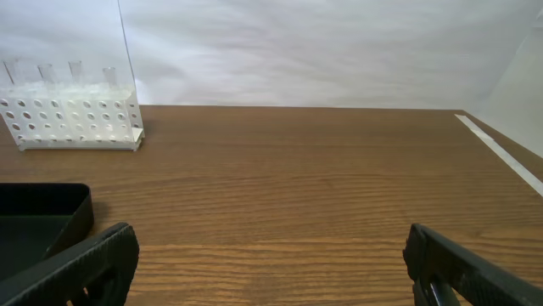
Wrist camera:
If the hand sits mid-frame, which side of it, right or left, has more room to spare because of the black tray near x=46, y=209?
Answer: right
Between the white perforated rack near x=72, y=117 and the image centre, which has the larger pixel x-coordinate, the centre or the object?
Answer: the centre
